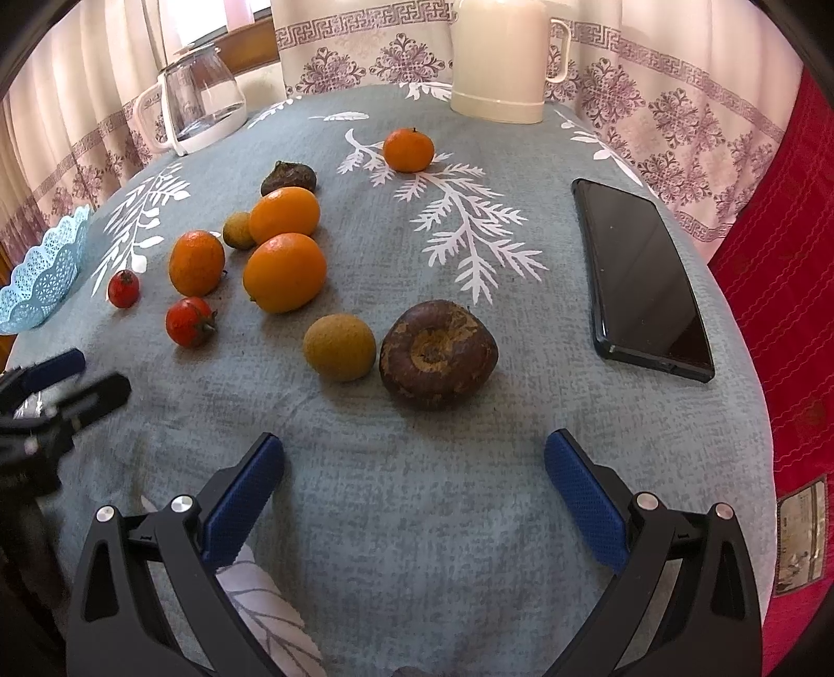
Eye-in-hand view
1. Should a person facing the camera turn right to look at the black flat phone?
no
2. If the arm must grab whichever item is horizontally nearer the right edge of the image, which does it take, the black flat phone or the round brown wrinkly fruit at (438, 354)?
the black flat phone
3. Which way should the camera turn, right or left, for the dark brown fruit at (288, 178) to leave the frame before whatever is at the centre of the current view does?
right
4. Two claims: the round brown wrinkly fruit at (438, 354) is to the left of the small yellow-green fruit at (238, 230), or the round brown wrinkly fruit at (438, 354) is to the right of the small yellow-green fruit at (238, 230), from the camera's view. Which direction appears in the true claim: right or left?
right
5. In standard image coordinates, where y grows downward, which of the round brown wrinkly fruit at (438, 354) or the little orange mandarin at (408, 150) has the smaller y value?
the little orange mandarin
